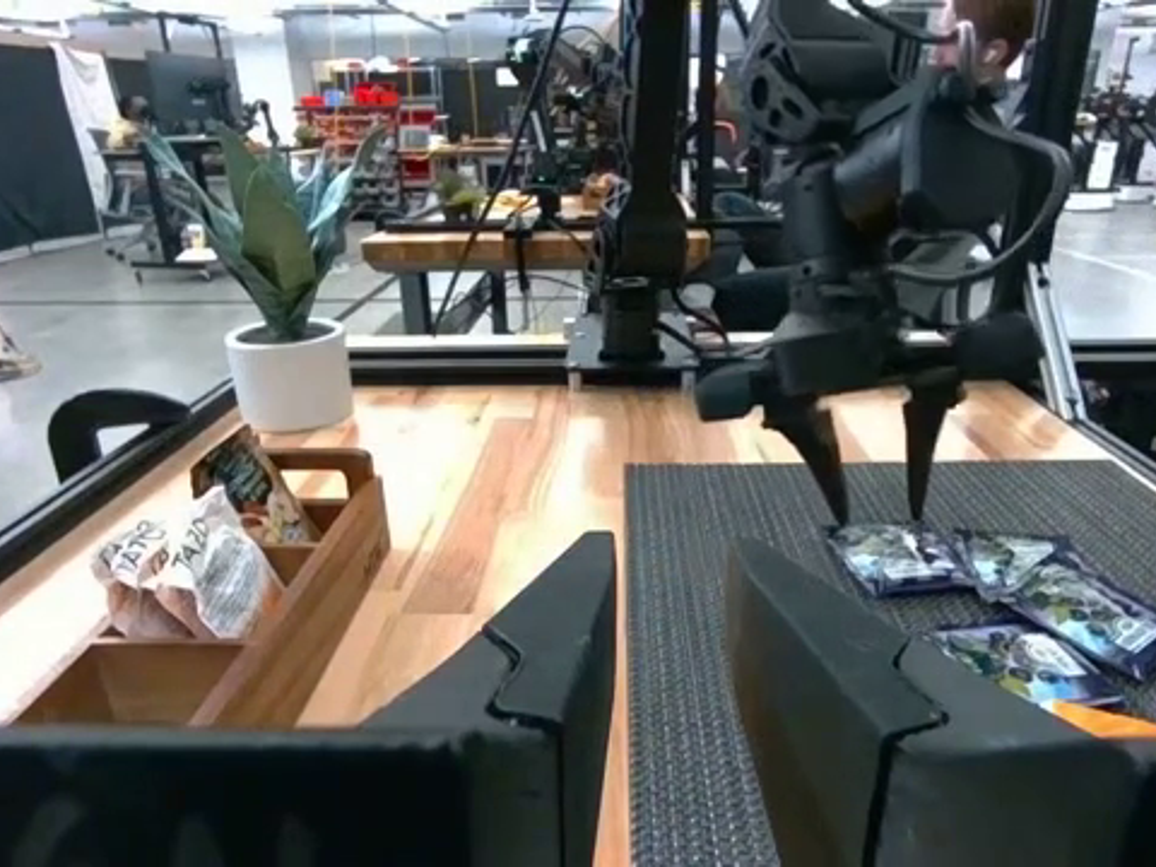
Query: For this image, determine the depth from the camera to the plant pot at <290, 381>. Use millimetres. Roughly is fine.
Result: 658 mm
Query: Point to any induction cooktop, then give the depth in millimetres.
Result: not in this picture
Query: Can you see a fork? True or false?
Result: false
